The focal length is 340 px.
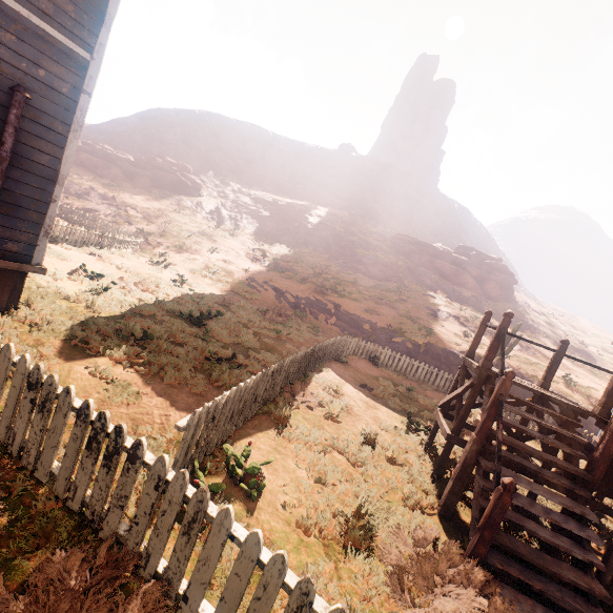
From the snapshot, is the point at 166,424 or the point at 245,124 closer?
the point at 166,424

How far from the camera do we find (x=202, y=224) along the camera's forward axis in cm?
3640

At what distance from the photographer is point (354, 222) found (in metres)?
53.6

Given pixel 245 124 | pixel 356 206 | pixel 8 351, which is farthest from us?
pixel 245 124

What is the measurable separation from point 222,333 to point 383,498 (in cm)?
697

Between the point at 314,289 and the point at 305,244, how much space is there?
19.1 metres

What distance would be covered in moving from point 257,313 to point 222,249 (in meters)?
14.4

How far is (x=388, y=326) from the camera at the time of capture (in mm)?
22124

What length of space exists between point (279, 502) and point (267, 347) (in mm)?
7432

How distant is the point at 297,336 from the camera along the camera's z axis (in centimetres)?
1509

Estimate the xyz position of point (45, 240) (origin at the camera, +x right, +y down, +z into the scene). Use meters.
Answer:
(-5.11, -1.30, 6.64)

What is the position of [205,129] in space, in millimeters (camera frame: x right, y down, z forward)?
(-17647, -30888, 59555)

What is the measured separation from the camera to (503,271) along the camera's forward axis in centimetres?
4506

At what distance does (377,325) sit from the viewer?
22.3m

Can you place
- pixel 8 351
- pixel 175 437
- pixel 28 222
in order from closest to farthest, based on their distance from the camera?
1. pixel 8 351
2. pixel 175 437
3. pixel 28 222

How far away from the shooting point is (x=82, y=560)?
2694 mm

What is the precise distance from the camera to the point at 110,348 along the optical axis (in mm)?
6437

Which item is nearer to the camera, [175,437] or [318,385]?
[175,437]

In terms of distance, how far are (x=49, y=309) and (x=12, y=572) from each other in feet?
22.5

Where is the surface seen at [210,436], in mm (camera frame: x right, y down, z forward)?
(-1289, 1758, 4502)

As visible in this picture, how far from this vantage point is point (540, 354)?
2814 cm

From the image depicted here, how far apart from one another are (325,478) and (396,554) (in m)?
1.64

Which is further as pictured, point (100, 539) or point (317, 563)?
point (317, 563)
